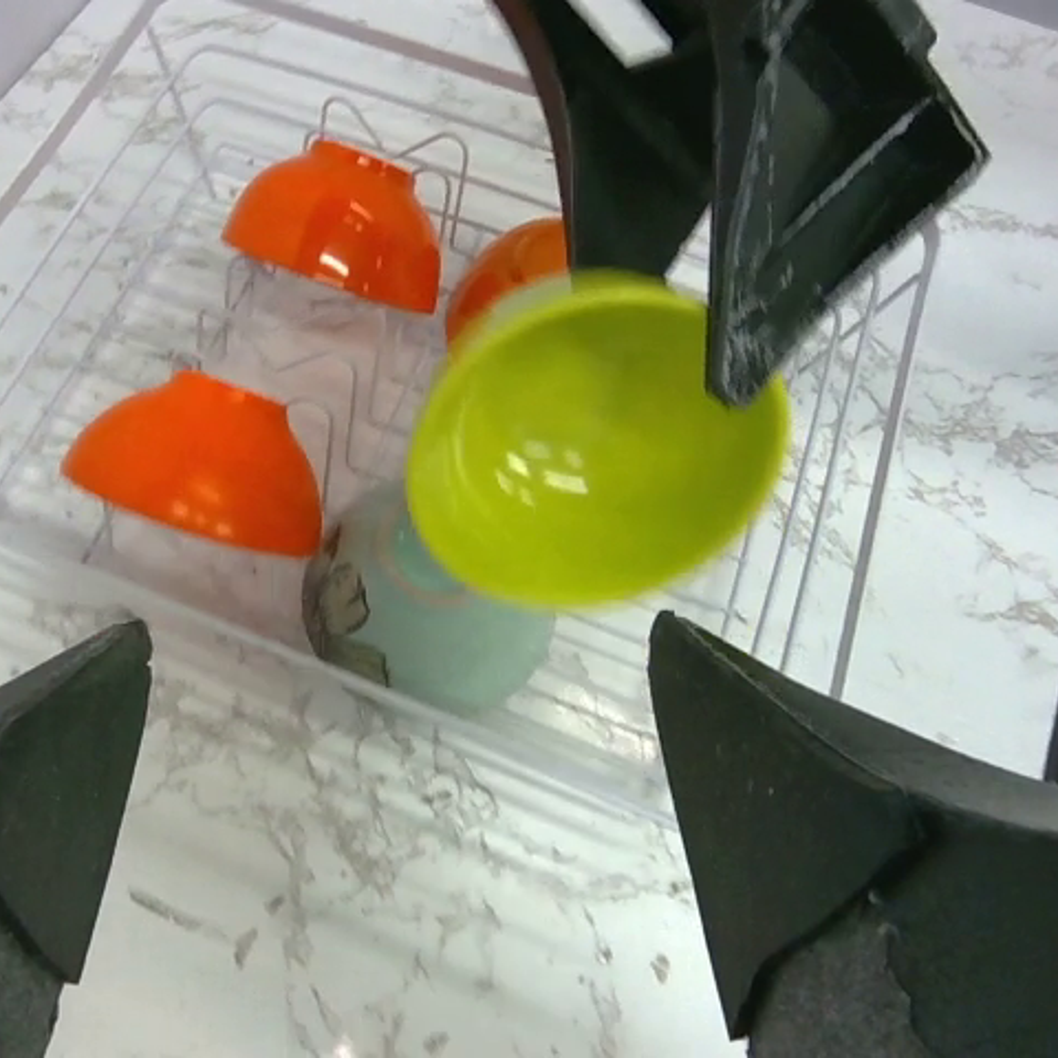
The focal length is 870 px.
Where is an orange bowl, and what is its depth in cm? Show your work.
Position in the image: (333, 214)
Opposite edges: (250, 183), (439, 251)
Apparent size = √((439 - 250)² + (251 - 183)²) = 201 px
Physical size ≈ 9.3 cm
Depth = focal length × physical size / apparent size = 870 × 9.3 / 201 = 40.3 cm
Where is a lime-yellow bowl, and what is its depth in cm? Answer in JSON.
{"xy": [578, 472], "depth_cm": 26.9}
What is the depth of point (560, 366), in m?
0.253
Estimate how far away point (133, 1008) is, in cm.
36.9
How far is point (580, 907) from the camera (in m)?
0.388
